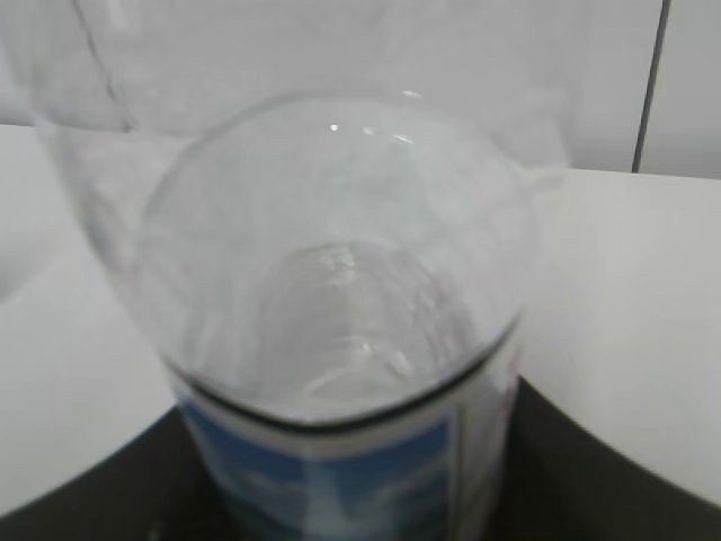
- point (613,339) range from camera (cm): 23.8
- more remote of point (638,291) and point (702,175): point (702,175)
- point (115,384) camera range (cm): 26.0
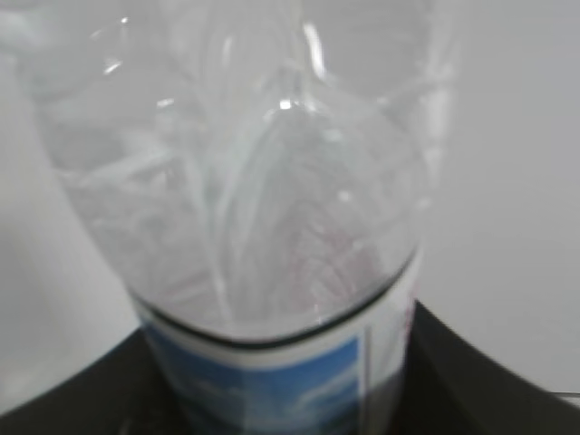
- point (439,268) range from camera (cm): 31.3
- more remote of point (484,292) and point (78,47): point (484,292)
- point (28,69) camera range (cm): 22.6
